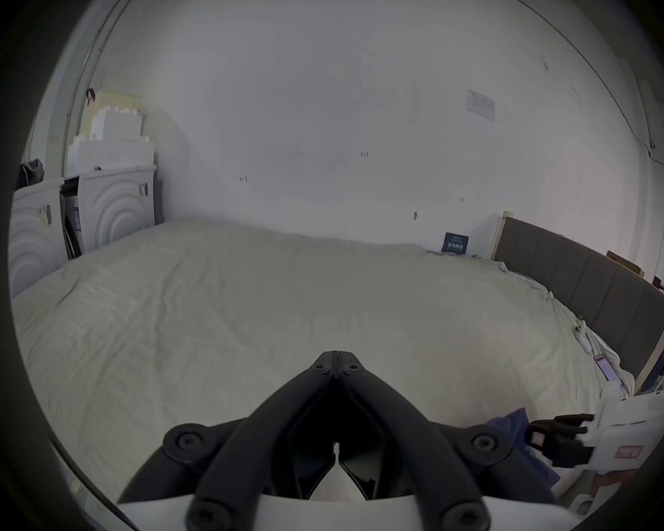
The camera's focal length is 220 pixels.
Input: Order the point at [218, 205] and the point at [319, 371] by distance to the camera: which is closest?
A) the point at [319, 371] B) the point at [218, 205]
Output: A
Input: Is it the case that the point at [384, 340] lies farther from the camera than the point at [421, 249]?
A) No B) Yes
Output: A
Input: the depth at the point at [222, 205]?
A) 113 cm B) 483 cm C) 1000 cm D) 233 cm
Output: A
Input: I need the actual distance from the point at [463, 264] to the point at [421, 249], not the on-screen one.
A) 13 cm B) 25 cm
Output: B
Input: What depth would a depth sensor at the camera report for the point at [221, 125]?
A) 58 cm B) 95 cm C) 154 cm
Output: B
Input: Measure the straight-line distance from the point at [221, 125] to the point at [218, 205].
A) 47 cm B) 16 cm C) 27 cm D) 82 cm
Output: A
Input: What's the 3D distance the point at [384, 340] to the point at [222, 205]?
A) 207 cm B) 115 cm
Output: B
